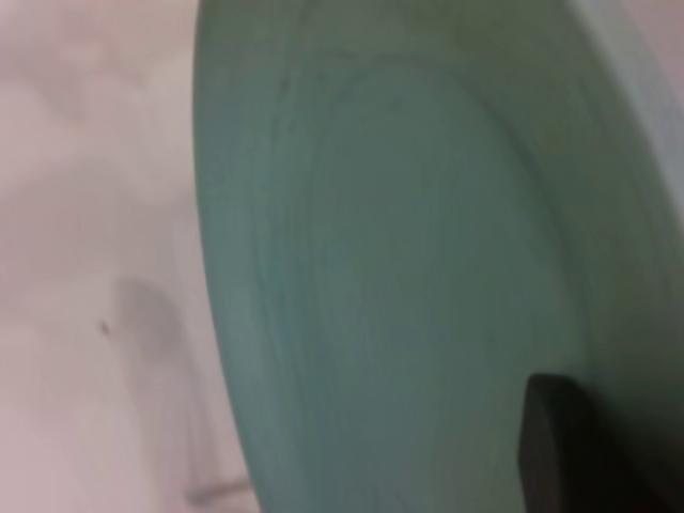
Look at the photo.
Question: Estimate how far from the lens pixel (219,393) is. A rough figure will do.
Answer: 38 centimeters.

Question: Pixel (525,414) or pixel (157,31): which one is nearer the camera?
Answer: Pixel (525,414).

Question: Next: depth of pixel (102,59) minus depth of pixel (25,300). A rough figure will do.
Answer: 8 centimeters.

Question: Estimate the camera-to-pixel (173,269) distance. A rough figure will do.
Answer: 40 centimeters.

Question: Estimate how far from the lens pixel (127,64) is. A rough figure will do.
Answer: 44 centimeters.

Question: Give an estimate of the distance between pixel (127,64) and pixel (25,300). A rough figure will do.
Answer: 18 centimeters.

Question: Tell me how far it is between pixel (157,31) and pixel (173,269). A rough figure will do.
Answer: 18 centimeters.

